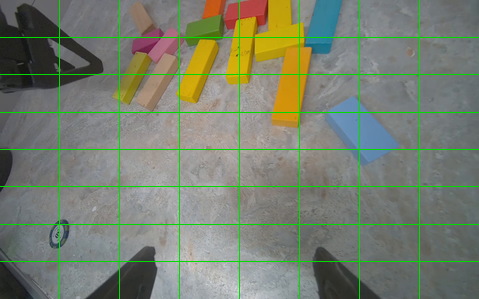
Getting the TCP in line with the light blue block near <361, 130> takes 122 millimetres to the right and 38 millimetres up.
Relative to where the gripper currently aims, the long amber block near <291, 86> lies 67 millimetres to the right and 70 millimetres up.
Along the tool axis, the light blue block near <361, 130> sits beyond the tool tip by 93 millimetres.
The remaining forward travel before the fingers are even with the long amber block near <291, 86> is 146 millimetres.
